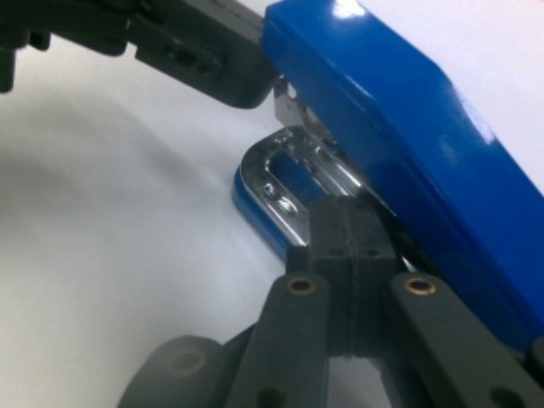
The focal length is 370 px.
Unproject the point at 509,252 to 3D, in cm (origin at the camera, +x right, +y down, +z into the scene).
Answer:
(4.3, 0.9, 6.3)

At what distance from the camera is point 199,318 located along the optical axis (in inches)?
4.47

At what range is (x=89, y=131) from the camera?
0.17 meters

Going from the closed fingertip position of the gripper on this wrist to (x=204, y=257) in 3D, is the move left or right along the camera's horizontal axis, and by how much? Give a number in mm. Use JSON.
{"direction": "left", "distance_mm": 41}

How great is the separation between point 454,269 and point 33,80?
208 millimetres

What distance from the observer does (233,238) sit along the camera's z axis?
0.13 meters

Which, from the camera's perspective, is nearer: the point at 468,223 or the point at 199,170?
the point at 468,223

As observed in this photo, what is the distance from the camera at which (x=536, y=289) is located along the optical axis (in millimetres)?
61

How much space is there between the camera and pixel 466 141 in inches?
2.72

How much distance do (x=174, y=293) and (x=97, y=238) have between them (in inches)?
1.43

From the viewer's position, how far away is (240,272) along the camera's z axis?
0.12 m

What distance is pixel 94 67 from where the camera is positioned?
195mm

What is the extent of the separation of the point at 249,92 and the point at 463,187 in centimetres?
7.0

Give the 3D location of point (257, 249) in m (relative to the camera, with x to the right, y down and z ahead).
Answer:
(-0.005, 0.015, 0.126)

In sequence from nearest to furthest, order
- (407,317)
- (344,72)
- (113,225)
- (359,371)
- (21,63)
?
(407,317) < (344,72) < (359,371) < (113,225) < (21,63)

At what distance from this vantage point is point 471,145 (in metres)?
0.07

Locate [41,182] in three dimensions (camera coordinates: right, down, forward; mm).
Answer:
(-89, -8, 151)

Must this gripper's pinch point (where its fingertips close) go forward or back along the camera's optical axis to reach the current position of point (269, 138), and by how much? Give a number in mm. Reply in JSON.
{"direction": "forward", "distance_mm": 21}

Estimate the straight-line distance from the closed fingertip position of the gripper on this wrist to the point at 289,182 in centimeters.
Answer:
2.0

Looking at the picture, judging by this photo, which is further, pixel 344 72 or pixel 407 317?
pixel 344 72

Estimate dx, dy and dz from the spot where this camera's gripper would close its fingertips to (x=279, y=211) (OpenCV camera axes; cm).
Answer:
(-1.6, -0.4, 0.5)

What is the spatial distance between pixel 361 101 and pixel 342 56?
0.01 metres

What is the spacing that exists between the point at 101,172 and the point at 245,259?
0.234 ft

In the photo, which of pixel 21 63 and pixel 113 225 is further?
pixel 21 63

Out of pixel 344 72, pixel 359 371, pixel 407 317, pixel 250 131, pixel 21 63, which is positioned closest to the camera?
pixel 407 317

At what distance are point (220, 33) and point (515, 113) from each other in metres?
0.14

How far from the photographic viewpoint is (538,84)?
168 mm
